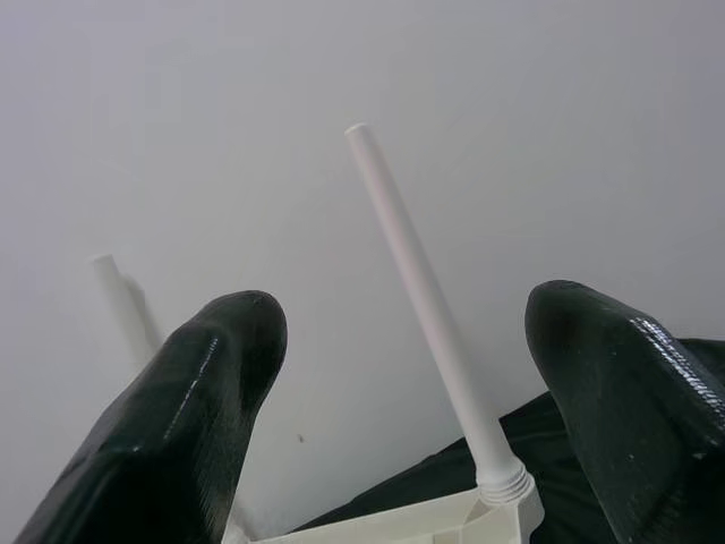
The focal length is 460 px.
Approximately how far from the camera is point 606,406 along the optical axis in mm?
75

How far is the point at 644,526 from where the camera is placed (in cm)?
6.6

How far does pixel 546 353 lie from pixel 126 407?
3.11 inches

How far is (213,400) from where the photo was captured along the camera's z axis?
65 mm

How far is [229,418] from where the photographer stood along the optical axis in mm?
72

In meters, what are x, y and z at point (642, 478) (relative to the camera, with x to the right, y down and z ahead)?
(0.040, 0.030, 0.066)

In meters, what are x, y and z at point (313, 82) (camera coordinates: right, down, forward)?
(-0.060, -0.206, 0.499)

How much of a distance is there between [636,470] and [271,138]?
0.49 meters

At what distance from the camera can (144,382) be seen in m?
0.06

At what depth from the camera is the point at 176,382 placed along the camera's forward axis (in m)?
0.06

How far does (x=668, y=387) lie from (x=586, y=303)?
2.4 centimetres

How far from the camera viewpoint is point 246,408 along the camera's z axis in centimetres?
8.3

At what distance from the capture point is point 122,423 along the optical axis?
59 millimetres

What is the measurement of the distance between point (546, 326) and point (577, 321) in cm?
1.1

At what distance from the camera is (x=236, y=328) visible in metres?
0.08

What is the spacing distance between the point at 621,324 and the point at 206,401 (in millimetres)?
64

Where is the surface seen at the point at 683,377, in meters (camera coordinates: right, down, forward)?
(0.042, 0.014, 0.062)

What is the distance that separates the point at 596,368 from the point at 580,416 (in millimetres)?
12
